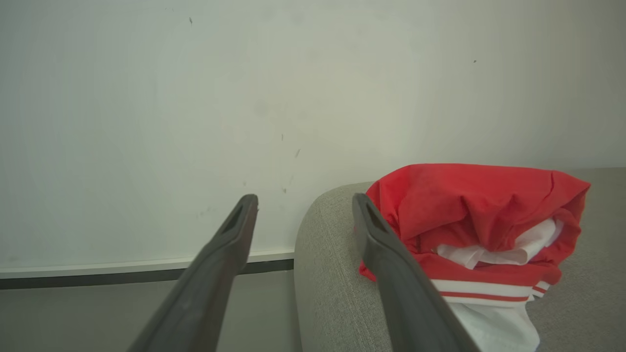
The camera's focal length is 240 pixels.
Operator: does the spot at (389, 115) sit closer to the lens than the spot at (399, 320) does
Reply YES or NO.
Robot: NO
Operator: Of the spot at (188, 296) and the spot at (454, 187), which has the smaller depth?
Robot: The spot at (188, 296)
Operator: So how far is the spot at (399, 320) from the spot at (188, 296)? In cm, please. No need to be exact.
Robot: 6cm
